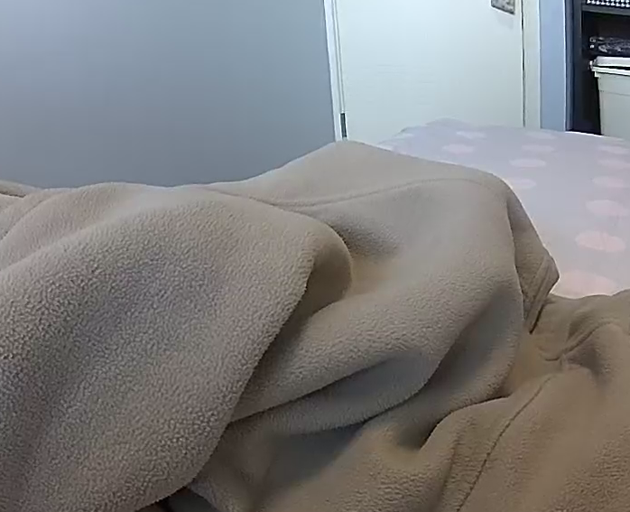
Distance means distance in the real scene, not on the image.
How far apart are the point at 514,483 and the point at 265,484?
135 mm

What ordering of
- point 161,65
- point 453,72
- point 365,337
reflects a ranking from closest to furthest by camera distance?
point 365,337
point 161,65
point 453,72

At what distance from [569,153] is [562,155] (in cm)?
2.8

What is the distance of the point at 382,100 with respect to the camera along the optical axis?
9.079ft

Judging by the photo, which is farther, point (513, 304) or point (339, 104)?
point (339, 104)

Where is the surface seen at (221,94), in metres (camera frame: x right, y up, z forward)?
(-0.305, 0.541, 2.212)

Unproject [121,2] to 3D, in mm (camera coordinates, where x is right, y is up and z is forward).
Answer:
(-537, 734, 1793)

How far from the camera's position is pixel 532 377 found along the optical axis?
17.15 inches

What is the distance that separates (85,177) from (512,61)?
1601mm

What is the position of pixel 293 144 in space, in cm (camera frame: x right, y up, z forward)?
(-8.1, 42.8, 260.4)

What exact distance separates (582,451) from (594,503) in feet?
0.107

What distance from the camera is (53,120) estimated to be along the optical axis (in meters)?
1.665

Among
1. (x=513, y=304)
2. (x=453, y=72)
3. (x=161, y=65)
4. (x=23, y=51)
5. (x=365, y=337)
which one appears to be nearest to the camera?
(x=365, y=337)

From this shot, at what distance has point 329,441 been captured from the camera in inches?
14.34

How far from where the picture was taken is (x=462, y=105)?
2.616 metres

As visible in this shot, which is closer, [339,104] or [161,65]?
[161,65]

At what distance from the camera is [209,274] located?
0.332 meters

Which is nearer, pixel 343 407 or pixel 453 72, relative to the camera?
pixel 343 407

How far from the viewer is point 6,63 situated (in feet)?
4.969

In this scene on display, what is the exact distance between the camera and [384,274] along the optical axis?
43.0 centimetres

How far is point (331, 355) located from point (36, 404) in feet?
0.490

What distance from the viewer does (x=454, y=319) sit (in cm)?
38.8

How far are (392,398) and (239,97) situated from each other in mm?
2049
